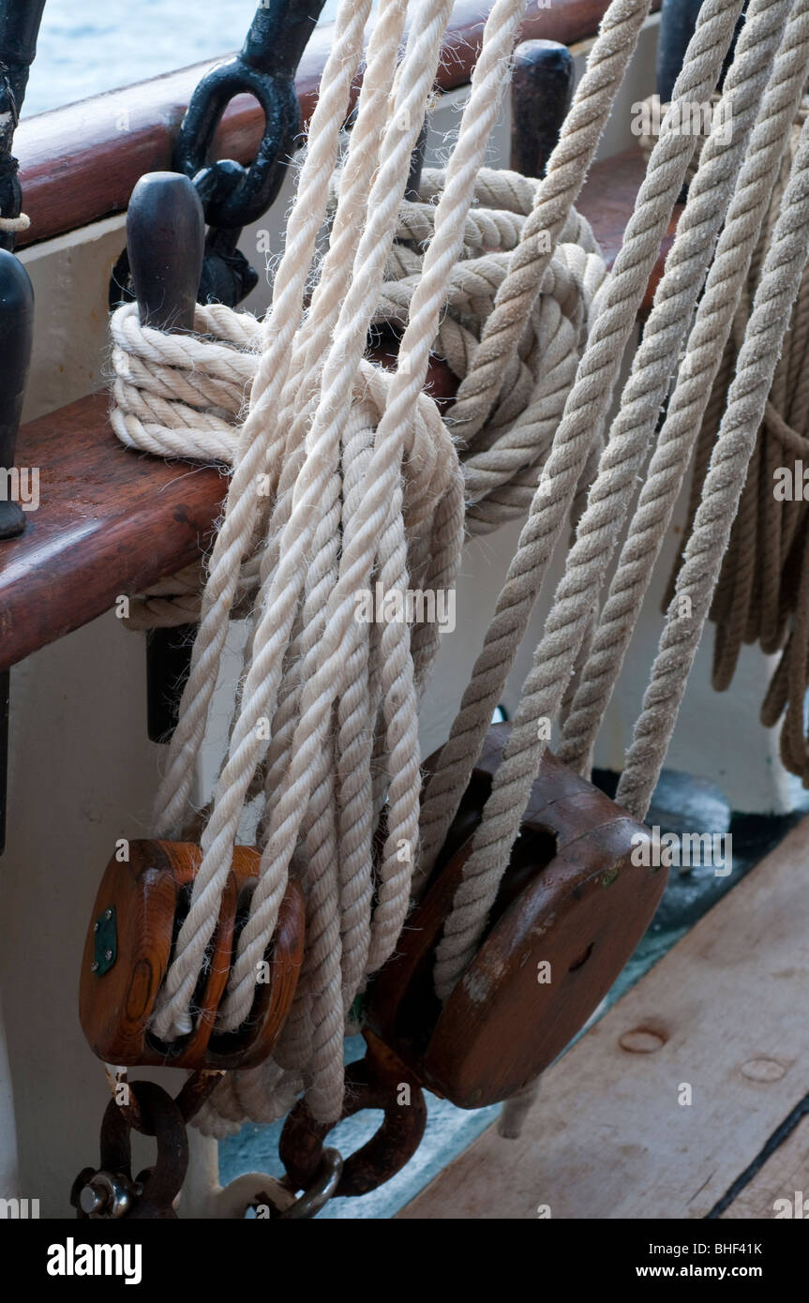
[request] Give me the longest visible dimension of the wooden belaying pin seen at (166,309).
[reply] 0.37 m
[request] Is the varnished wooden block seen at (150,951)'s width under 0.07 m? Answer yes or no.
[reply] no
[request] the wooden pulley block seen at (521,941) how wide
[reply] 0.14 m
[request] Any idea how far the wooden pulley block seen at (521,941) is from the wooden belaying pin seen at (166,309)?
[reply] 0.48 m
